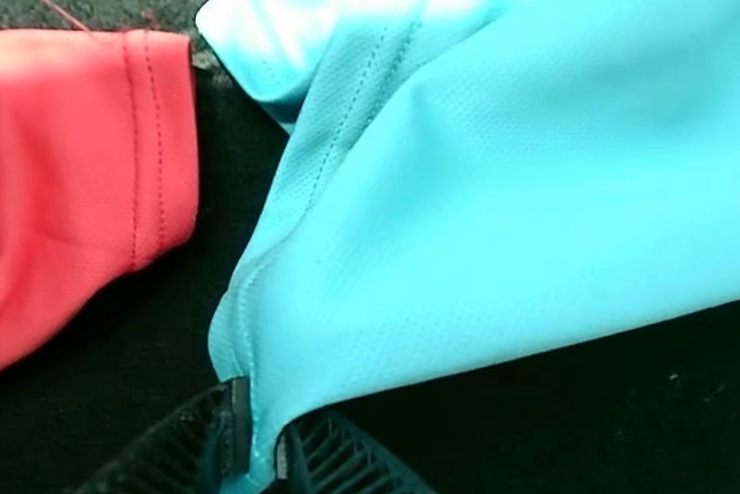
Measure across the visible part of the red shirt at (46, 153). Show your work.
Physical span ≈ 8.8 cm
Opposite edges: (46, 30), (46, 340)
Span in pixels = 340 - 30 = 310 px
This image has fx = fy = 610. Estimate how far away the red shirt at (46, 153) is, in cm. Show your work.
Distance from the camera = focal length * physical span / span in pixels = 610 * 8.8 / 310 = 17.3 cm
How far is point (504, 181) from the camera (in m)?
0.157
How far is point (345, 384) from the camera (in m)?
0.129
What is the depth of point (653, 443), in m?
0.211
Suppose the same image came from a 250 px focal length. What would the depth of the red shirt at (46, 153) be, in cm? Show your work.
Distance from the camera = focal length * physical span / span in pixels = 250 * 8.8 / 310 = 7.1 cm
